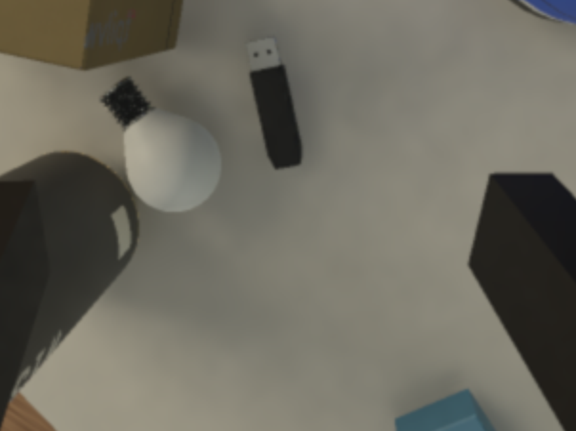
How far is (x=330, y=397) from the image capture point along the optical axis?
293mm

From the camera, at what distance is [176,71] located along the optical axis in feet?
0.821

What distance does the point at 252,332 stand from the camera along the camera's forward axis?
287mm

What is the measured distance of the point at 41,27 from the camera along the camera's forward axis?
0.156 m

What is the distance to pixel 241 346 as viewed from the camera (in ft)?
0.950

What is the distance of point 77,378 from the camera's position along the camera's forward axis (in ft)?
1.003

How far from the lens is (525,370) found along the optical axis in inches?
10.97
